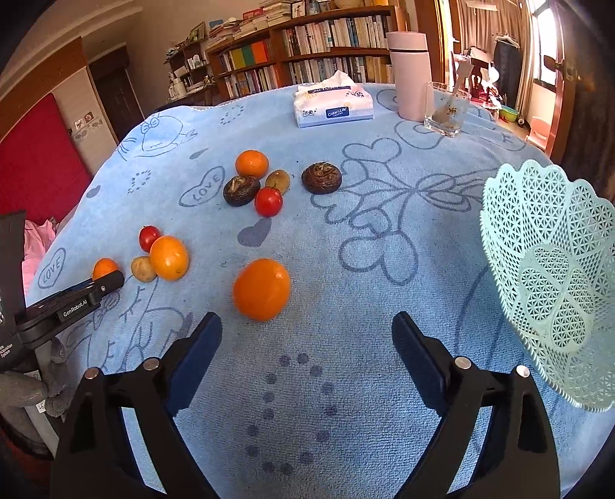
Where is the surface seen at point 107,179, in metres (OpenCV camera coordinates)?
(-0.375, -0.138, 0.317)

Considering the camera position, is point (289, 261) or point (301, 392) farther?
point (289, 261)

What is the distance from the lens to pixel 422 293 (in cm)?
14.5

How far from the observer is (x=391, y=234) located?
181 mm

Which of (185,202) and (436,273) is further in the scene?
(185,202)

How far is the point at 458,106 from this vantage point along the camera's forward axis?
235 mm

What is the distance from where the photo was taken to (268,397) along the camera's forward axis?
0.393 feet

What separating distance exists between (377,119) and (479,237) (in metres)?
0.26

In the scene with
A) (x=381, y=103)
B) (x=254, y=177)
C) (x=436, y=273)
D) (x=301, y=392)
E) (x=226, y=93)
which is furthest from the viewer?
(x=226, y=93)

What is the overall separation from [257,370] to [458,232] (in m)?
0.19

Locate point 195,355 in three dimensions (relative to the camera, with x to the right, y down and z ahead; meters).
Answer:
(-0.043, 0.041, 0.081)

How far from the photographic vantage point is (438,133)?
279 mm

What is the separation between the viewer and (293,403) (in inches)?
4.55

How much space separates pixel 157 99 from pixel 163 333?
4509 mm

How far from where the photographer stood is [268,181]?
0.23 metres

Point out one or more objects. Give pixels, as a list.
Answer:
- basket [552, 276]

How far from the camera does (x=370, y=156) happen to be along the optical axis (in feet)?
0.83
